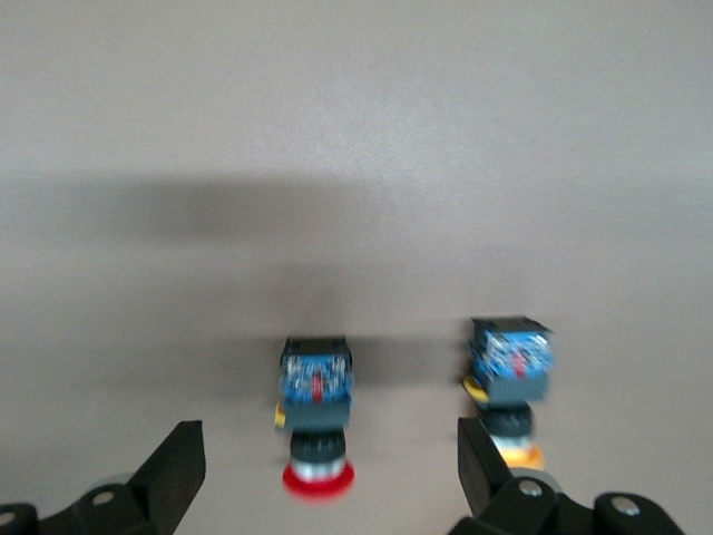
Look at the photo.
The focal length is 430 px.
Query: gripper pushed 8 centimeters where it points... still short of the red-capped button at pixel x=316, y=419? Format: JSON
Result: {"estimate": false}
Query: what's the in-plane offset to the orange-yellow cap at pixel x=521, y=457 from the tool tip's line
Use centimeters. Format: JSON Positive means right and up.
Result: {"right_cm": 9.6, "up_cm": -4.5}
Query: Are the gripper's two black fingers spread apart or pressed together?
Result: Spread apart
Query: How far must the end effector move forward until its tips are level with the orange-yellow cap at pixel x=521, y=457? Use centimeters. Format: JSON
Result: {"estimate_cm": 5.3}
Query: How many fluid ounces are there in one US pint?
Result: There are 16 fluid ounces in one US pint.
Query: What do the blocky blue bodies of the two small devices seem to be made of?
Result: Plastic
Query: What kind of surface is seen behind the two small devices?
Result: A plain, light grey surface
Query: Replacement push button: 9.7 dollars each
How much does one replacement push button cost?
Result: 9.7 dollars
